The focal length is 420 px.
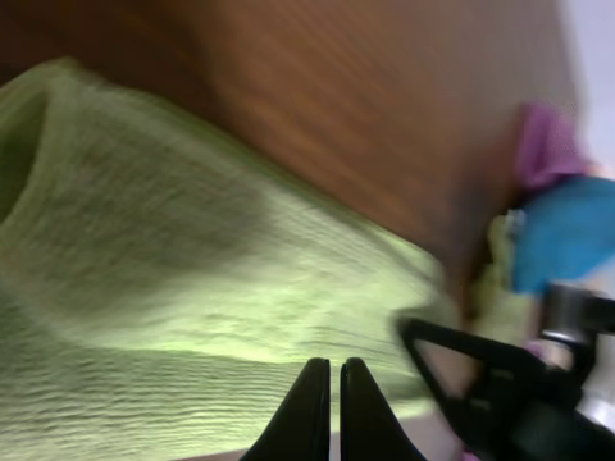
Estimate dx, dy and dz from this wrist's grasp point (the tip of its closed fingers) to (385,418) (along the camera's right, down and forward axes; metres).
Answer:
(0.007, -0.004, -0.030)

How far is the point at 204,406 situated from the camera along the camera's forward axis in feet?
0.545

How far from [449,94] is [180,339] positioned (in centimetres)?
25.8

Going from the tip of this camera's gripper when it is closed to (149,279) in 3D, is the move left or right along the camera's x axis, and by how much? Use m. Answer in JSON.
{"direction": "left", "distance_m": 0.056}

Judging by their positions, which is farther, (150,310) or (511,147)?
(511,147)

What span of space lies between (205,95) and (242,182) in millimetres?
34

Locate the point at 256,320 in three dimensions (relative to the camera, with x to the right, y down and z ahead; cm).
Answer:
(-2.1, 3.8, 17.9)

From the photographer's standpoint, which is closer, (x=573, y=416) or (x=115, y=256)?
(x=115, y=256)

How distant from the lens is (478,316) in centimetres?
43.8

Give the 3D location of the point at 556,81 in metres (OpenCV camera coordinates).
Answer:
(0.363, -0.218, 0.580)

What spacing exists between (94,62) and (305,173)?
0.327 ft

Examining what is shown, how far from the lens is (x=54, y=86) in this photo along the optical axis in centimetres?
11.2

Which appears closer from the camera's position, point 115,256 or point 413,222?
point 115,256

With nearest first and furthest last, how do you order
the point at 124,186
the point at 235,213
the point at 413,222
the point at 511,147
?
the point at 124,186, the point at 235,213, the point at 413,222, the point at 511,147

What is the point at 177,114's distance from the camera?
14.2 centimetres

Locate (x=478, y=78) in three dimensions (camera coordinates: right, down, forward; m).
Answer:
(0.146, -0.130, 0.345)

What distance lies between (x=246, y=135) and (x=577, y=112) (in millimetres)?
835

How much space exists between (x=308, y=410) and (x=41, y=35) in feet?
0.369

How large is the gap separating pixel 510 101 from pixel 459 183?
14.7 cm

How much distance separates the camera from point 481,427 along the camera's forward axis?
0.748ft

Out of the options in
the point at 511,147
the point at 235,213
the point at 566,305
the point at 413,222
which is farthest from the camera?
the point at 511,147

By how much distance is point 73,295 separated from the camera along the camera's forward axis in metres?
0.121

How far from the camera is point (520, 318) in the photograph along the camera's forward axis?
1.630 feet

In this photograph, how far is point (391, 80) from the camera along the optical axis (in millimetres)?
240

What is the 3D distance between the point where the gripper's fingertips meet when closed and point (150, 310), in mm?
71

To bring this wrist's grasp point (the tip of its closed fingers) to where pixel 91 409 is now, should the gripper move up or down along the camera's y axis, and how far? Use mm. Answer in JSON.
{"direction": "down", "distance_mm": 21}

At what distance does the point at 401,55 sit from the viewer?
0.801ft
